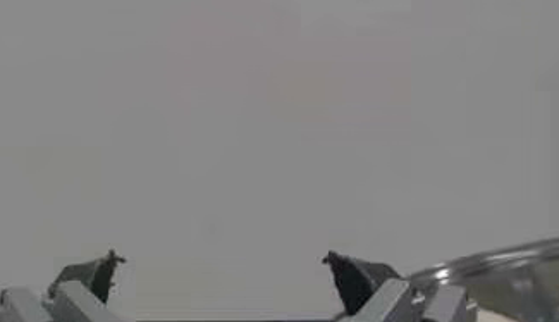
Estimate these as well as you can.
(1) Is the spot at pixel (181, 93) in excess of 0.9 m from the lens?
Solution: no
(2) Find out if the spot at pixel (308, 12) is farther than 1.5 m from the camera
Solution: no
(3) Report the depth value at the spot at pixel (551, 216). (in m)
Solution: 0.726 m
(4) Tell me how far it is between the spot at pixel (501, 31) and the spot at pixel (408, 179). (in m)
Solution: 0.210 m
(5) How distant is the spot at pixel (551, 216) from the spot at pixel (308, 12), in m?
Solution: 0.375 m
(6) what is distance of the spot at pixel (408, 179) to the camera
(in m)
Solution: 0.696 m
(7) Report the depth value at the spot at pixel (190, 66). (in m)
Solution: 0.644 m
